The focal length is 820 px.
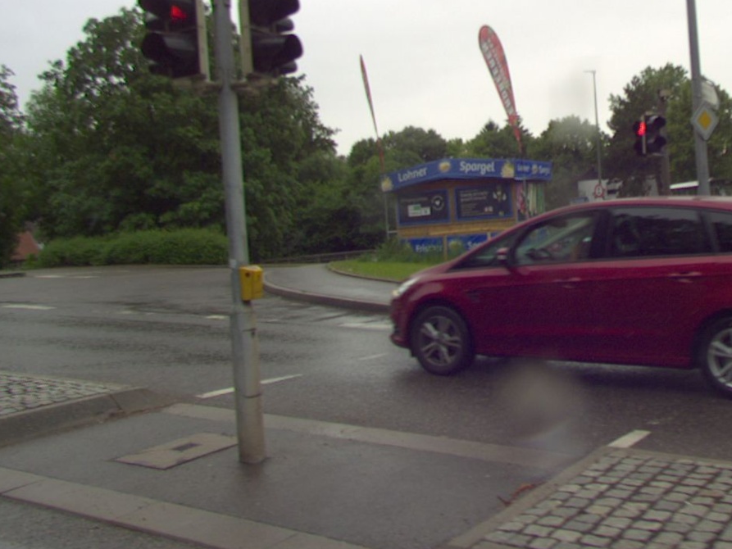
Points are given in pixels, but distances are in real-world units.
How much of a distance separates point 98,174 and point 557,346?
3685 cm

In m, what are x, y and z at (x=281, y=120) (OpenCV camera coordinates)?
(-4.30, -7.96, 44.34)

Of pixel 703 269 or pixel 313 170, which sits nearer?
pixel 703 269

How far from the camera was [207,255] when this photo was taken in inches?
1516

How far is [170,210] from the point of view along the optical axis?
45427 millimetres

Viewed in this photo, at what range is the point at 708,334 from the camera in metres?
6.20

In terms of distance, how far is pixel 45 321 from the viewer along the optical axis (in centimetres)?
1534

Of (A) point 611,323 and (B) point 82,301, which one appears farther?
(B) point 82,301

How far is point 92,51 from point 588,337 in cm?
3971

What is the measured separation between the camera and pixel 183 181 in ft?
150

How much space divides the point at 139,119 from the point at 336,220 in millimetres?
16668

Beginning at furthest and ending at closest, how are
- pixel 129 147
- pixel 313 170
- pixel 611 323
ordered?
pixel 313 170 → pixel 129 147 → pixel 611 323

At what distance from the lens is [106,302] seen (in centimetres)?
1850

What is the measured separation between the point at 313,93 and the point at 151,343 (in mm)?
58659

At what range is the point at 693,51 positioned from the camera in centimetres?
1083

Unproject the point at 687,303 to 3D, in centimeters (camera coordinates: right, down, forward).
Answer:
(257, 24, 626)

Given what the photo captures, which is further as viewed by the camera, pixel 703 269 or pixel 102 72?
pixel 102 72

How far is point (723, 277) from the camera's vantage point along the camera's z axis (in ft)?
20.0

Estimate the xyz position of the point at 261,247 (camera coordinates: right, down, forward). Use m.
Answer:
(-5.92, -1.56, 49.88)

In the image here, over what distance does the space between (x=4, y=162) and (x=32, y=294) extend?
29.3 m

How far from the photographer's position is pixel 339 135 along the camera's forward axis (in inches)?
2695

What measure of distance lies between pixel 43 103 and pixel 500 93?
34.9m

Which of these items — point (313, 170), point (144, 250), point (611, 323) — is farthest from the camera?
point (313, 170)
